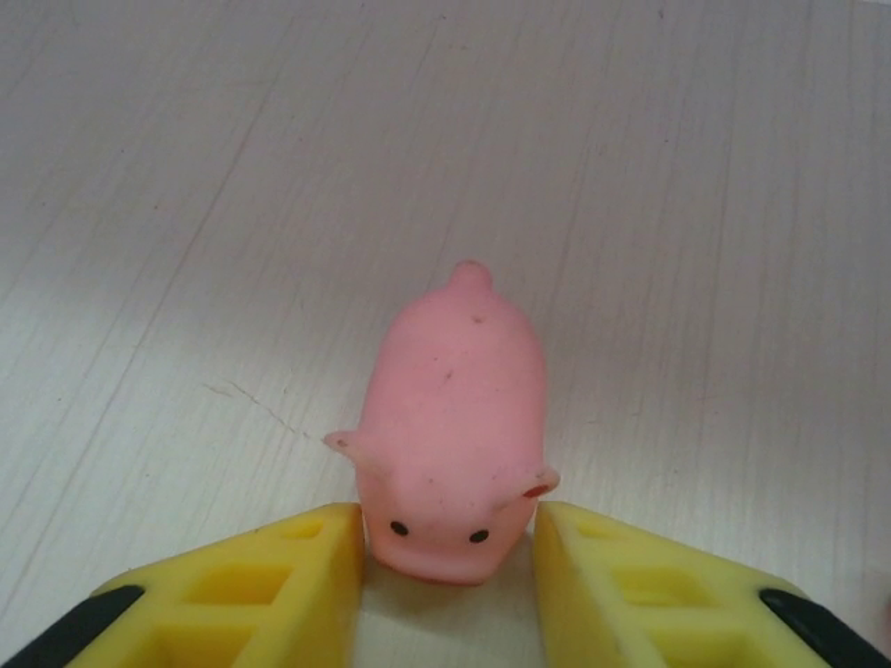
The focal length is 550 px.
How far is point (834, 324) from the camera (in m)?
0.109
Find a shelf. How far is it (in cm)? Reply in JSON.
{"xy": [208, 166], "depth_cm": 13.1}
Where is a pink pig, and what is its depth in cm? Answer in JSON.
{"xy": [453, 418], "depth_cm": 7.4}
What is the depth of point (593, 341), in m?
0.110
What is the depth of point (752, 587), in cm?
6.3
